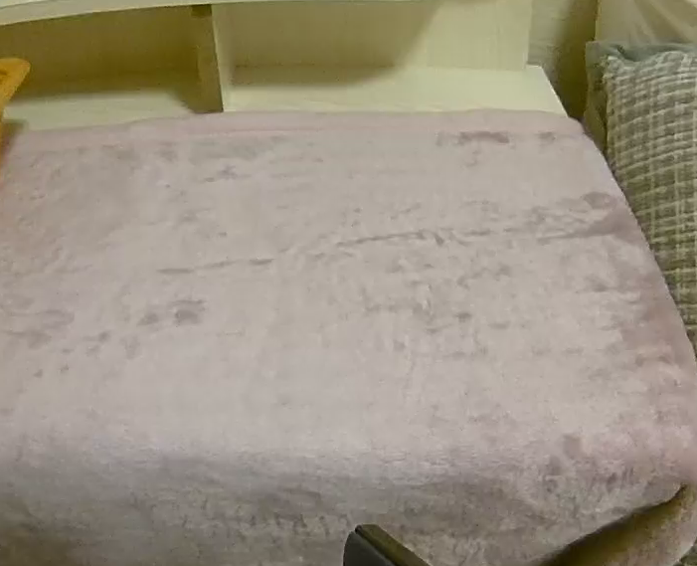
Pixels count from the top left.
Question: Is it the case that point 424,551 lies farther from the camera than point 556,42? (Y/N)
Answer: N

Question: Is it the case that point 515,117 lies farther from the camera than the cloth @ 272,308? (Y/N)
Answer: Y

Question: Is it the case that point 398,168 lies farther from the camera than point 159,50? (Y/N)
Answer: N

